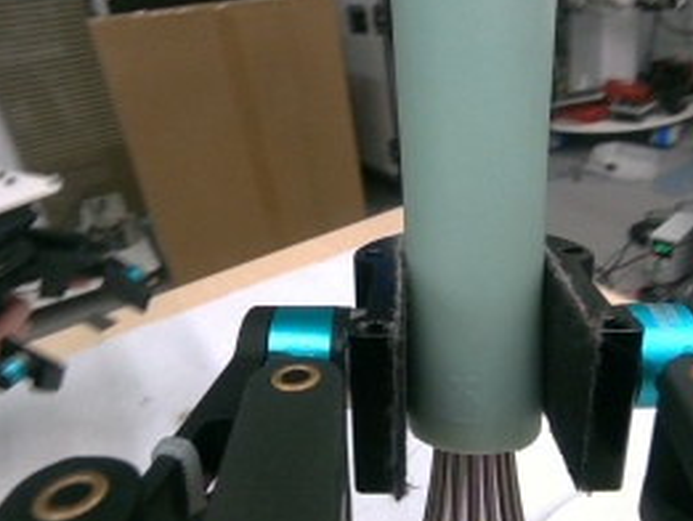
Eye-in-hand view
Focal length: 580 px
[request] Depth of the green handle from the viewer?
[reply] 0.08 m
